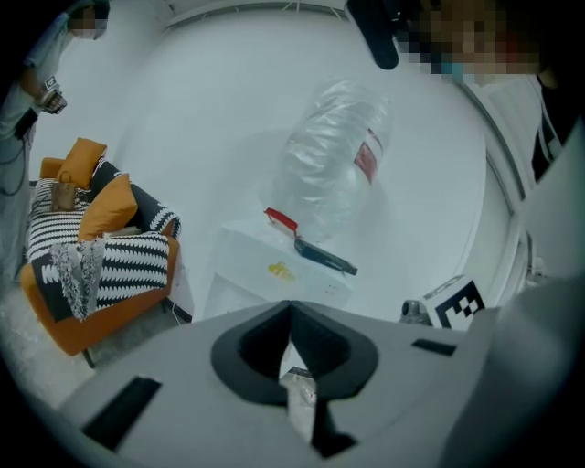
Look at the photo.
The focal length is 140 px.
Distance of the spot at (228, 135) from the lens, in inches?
The camera is 20.6 inches from the spot at (228, 135).
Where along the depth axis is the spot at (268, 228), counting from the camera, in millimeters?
Depth: 297 millimeters.
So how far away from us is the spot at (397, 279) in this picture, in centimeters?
It's about 56.3 centimeters away.
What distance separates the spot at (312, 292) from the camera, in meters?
I'd say 0.250 meters.
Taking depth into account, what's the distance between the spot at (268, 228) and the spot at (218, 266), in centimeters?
The distance is about 13.0 centimeters.
